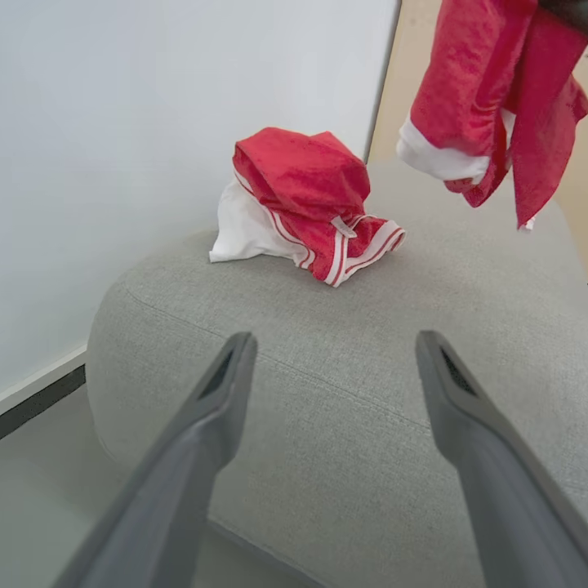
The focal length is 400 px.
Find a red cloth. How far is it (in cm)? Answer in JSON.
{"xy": [302, 174], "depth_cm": 37.5}
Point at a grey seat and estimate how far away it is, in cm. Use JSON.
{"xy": [338, 495], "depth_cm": 33.3}
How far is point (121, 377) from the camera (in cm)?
39.9
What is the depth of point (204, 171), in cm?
80.6
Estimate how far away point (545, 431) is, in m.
0.316
